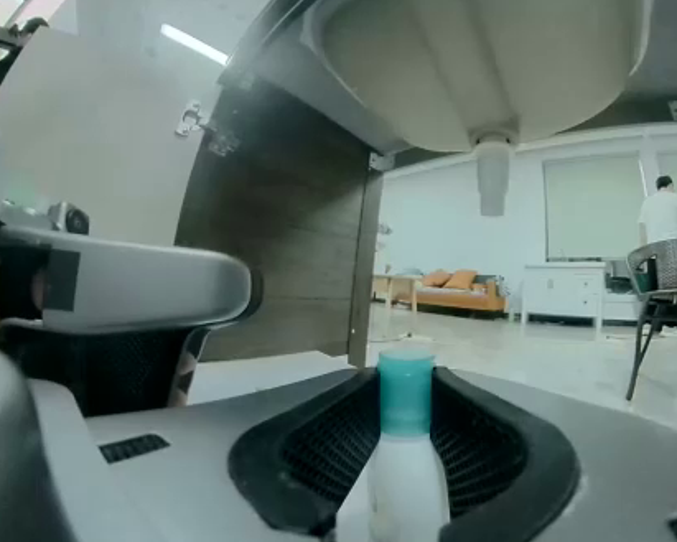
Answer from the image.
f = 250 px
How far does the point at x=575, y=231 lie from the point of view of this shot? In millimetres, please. That's 2477 mm.
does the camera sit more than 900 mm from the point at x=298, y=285 No
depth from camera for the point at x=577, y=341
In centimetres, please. Around 140.2 cm.
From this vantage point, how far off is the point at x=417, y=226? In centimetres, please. About 446.4 cm from the camera.
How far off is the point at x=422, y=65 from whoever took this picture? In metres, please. Roughly 0.213 m.
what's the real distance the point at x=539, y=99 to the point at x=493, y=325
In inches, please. About 110.8 in apart.
